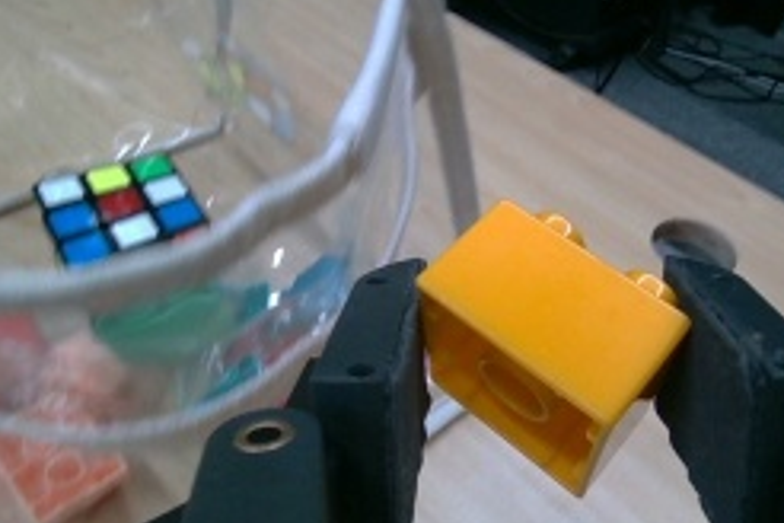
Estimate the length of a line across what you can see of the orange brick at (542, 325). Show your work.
Actual size ≈ 2.7 cm
Edge pixels: (479, 415), (592, 257)
Size in pixels = sqrt((592 - 479)^2 + (415 - 257)^2) = 194 px
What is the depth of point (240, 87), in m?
0.452
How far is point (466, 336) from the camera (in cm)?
8.7
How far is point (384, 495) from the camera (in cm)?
7.2
